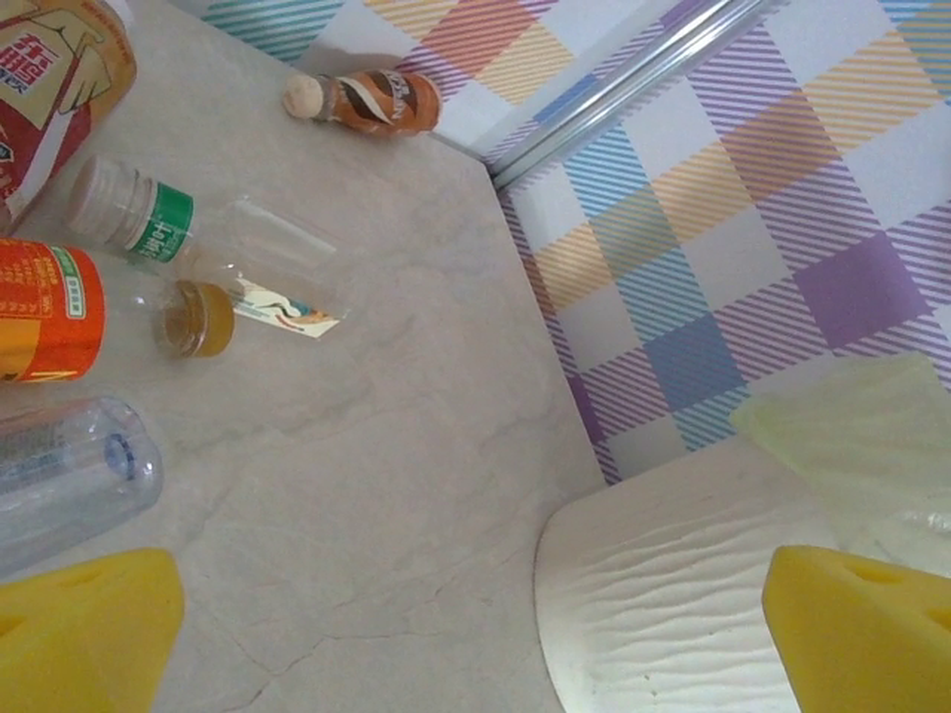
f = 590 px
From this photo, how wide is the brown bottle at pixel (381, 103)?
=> 4.9 centimeters
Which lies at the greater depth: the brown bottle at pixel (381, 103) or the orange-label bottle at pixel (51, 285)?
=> The brown bottle
